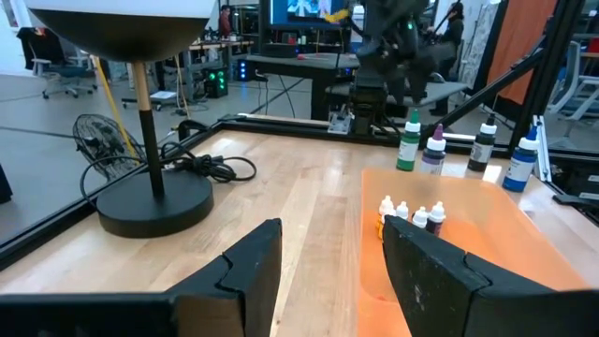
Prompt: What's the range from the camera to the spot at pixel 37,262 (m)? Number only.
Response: 0.331

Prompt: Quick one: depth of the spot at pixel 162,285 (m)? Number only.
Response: 0.311

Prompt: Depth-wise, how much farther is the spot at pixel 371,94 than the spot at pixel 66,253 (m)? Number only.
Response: 0.363

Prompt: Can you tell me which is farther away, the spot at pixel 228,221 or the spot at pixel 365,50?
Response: spot at pixel 365,50

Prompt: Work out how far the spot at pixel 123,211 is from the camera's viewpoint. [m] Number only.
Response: 0.387

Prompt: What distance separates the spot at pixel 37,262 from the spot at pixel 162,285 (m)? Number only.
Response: 0.149

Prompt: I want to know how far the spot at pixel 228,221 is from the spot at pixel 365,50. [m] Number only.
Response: 0.359

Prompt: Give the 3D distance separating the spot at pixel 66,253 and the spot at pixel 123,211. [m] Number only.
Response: 0.073

